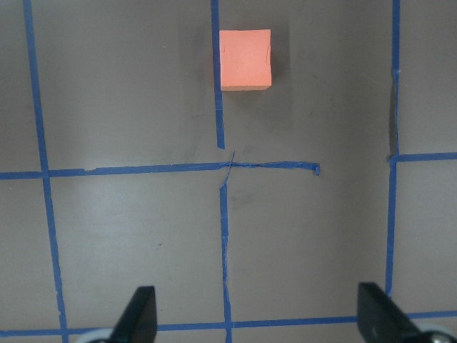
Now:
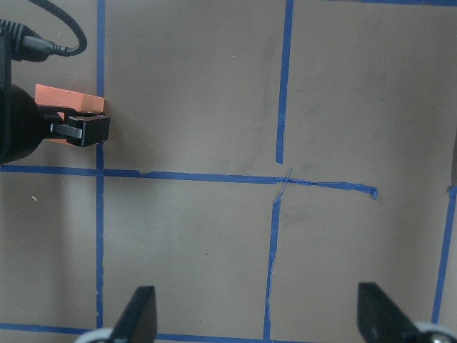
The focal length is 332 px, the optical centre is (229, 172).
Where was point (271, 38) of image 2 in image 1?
[199, 25]
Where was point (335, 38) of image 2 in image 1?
[263, 19]
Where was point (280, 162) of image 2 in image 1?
[222, 147]
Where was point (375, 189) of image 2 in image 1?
[317, 165]
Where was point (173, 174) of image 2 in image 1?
[118, 169]
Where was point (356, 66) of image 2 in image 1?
[286, 45]
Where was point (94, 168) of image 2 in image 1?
[39, 170]
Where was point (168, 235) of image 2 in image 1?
[120, 229]
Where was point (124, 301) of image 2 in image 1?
[85, 299]
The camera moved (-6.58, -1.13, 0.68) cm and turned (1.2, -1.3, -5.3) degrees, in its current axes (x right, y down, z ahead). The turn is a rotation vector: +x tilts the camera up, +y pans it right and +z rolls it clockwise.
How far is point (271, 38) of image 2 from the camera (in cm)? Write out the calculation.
Match in image 1: (199, 25)
Lens distortion: small
With the camera's turn undone = (199, 25) rotated by (-1.2, 1.3, 5.3) degrees = (220, 32)
Parallax in x = 220 - 271 = -51 px
Pixels from centre = 220 - 229 = -9 px
Depth = (focal length * move right - pixels from centre * move ahead) / parallax = (332 * (-6.58) - (-9) * 0.68) / (-51) = (-2184.56 - (-6.12)) / (-51) = -2178.44 / (-51) = 42.7 cm
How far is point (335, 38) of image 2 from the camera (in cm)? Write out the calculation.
Match in image 1: (263, 19)
Lens distortion: small
With the camera's turn undone = (263, 19) rotated by (-1.2, 1.3, 5.3) degrees = (284, 31)
Parallax in x = 284 - 335 = -51 px
Pixels from centre = 284 - 229 = 55 px
Depth = (focal length * move right - pixels from centre * move ahead) / parallax = (332 * (-6.58) - 55 * 0.68) / (-51) = (-2184.56 - 37.4) / (-51) = -2221.96 / (-51) = 43.6 cm
